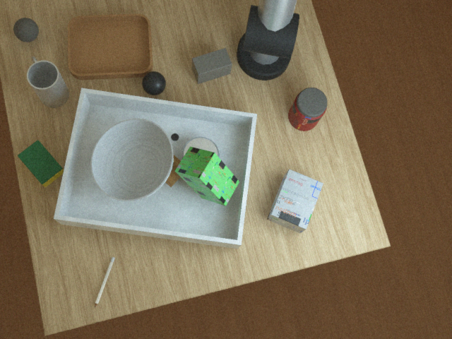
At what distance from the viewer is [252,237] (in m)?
1.260

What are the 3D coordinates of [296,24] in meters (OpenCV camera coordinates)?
(0.156, -0.318, 1.211)

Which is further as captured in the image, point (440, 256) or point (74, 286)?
point (440, 256)

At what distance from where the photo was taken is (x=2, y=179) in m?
2.073

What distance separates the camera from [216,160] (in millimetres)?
1156

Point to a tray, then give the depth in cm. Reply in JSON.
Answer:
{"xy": [109, 46], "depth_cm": 134.8}

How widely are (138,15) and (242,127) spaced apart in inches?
14.85

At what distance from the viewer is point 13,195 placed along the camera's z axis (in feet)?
6.760

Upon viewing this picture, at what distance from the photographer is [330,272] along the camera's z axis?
81.76 inches

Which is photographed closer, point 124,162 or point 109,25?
point 124,162

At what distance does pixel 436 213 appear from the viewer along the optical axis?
7.102 feet

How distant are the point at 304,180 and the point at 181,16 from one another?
1.713 ft

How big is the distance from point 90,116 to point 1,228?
0.950m

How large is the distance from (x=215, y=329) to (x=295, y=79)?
1.039 meters

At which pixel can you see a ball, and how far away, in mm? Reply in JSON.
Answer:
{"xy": [26, 30], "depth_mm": 1290}

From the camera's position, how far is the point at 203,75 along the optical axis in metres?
1.304

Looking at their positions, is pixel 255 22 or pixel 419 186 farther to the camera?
pixel 419 186

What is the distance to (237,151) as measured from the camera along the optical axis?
51.41 inches

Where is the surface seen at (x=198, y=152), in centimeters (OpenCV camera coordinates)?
(-5.8, -3.7, 117.1)
